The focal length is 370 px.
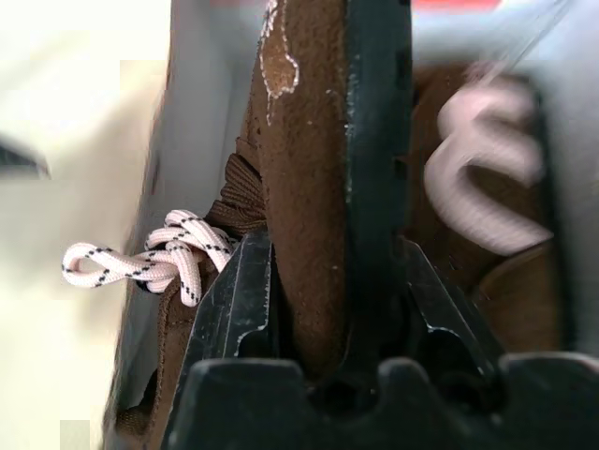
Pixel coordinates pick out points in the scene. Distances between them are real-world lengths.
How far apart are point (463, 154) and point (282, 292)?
8.3 centimetres

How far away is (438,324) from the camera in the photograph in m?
0.061

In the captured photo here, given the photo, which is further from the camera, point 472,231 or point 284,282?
point 472,231

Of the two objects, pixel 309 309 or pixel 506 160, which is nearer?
pixel 309 309

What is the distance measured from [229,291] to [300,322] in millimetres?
14

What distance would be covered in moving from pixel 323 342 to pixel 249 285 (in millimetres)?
16

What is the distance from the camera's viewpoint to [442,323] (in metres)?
0.061

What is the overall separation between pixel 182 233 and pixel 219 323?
0.052 meters

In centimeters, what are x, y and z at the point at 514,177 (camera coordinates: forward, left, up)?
(11.3, -6.8, 1.4)

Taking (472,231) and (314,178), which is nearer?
(314,178)

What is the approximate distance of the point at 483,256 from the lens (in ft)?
0.353

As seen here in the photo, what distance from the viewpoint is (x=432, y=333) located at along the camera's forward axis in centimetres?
6.0

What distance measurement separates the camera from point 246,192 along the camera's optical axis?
4.37 inches

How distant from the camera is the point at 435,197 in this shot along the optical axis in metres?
0.115

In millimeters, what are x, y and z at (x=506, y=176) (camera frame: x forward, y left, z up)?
(113, -65, 15)

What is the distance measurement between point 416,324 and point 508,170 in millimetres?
76

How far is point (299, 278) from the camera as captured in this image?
0.198ft

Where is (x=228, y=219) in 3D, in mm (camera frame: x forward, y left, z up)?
(113, 20, 1)

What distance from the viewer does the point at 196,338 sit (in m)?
0.059

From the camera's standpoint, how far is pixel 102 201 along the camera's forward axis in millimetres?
193
